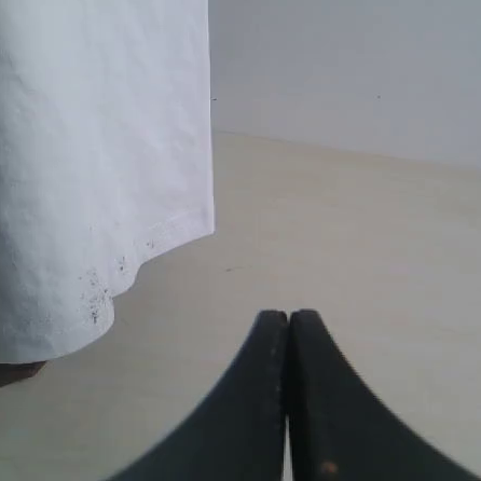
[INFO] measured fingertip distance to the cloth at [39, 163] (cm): 15.9
